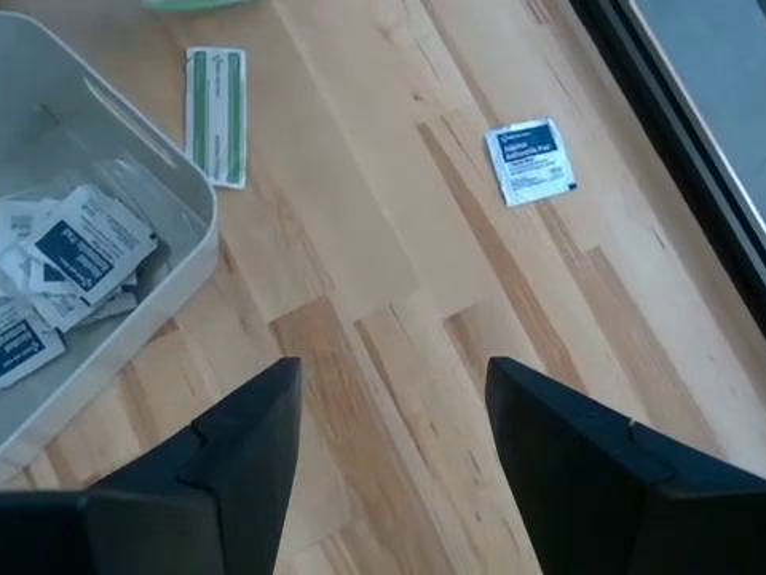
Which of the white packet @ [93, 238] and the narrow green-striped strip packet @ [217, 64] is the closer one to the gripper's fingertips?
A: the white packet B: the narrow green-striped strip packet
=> A
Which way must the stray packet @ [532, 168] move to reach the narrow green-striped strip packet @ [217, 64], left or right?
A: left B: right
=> A
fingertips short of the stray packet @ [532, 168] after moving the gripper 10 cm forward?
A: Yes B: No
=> A
